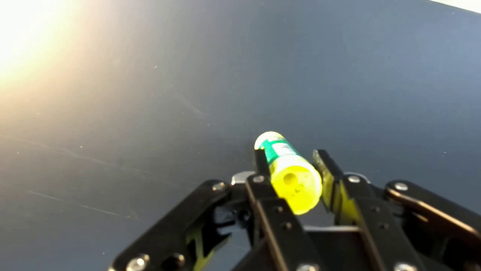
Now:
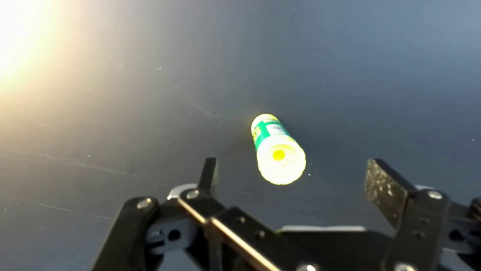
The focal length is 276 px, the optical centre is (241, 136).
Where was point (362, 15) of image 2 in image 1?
[350, 30]
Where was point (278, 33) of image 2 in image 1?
[271, 41]
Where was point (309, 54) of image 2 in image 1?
[299, 62]
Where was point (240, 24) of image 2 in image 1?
[235, 30]
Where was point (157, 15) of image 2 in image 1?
[157, 16]
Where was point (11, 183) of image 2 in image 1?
[2, 170]
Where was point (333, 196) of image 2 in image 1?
hidden
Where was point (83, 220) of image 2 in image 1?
[72, 210]
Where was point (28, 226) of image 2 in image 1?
[16, 212]
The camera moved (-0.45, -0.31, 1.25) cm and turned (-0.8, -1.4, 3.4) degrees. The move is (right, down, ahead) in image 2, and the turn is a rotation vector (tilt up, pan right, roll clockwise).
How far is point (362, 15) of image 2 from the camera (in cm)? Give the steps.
Same point in image 1: (350, 30)
Lens distortion: small
Corrected for the turn = (350, 30) rotated by (0.8, 1.4, -3.4) degrees = (352, 18)
Disparity in x = 352 - 362 = -10 px
Pixels from centre = 352 - 241 = 111 px
Depth = (focal length * move right - pixels from centre * move ahead) / disparity = (276 * (-0.45) - 111 * 1.25) / (-10) = (-124.2 - 138.75) / (-10) = -262.95 / (-10) = 26.3 cm
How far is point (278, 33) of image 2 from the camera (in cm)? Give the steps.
Same point in image 1: (271, 41)
Lens distortion: small
Corrected for the turn = (271, 41) rotated by (0.8, 1.4, -3.4) degrees = (272, 35)
Disparity in x = 272 - 278 = -6 px, too small to triangulate
Estimated depth ≈ 26.7 cm
